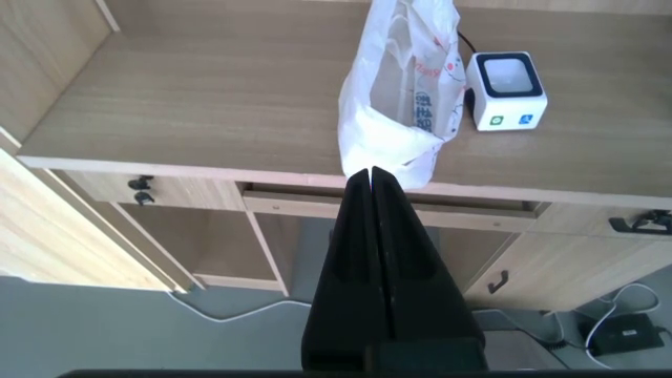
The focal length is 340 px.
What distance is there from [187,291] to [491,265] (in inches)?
36.76

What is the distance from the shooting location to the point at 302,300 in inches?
45.18

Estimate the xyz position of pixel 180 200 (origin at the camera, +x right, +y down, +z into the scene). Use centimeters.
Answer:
(-28.2, 1.1, 62.4)

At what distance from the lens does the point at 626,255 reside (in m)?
0.681

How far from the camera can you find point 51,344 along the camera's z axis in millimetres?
1072

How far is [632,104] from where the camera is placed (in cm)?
57.7

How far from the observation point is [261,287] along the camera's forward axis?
112.6 centimetres

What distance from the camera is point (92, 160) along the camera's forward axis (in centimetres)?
51.9

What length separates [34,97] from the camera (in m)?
0.551

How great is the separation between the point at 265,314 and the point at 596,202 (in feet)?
3.120

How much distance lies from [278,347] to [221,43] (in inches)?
34.02

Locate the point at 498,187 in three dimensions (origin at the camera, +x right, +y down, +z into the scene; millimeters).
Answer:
(233, -10, 490)

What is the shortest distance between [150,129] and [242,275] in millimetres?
629

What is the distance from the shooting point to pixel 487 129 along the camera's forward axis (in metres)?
0.537

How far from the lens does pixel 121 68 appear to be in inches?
25.12

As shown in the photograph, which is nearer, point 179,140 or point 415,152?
point 415,152

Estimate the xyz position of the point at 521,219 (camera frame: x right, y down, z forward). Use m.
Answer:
(0.323, 0.045, 0.595)

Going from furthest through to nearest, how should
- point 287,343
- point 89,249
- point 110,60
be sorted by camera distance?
1. point 287,343
2. point 89,249
3. point 110,60

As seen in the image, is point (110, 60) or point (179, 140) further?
point (110, 60)

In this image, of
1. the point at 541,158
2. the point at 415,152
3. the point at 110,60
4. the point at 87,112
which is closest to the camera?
the point at 415,152

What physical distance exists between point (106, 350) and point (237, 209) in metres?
0.819

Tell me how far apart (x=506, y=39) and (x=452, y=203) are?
1.216 feet

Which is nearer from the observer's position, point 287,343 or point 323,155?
point 323,155
